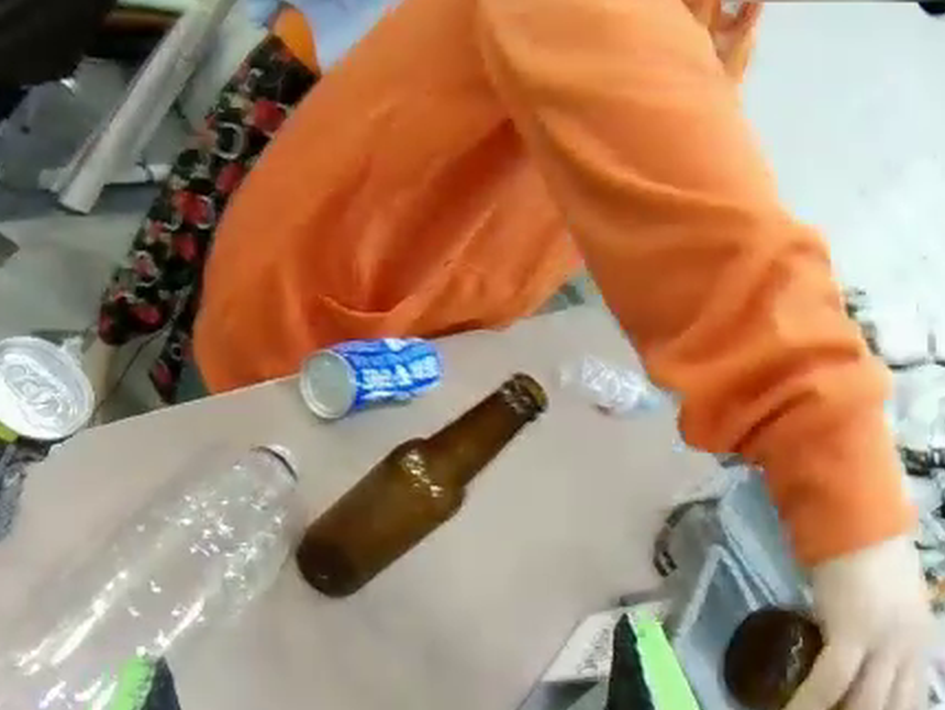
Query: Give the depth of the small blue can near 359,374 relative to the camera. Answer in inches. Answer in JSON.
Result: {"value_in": 23.0}
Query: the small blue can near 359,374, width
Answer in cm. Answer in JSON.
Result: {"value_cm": 4.9}
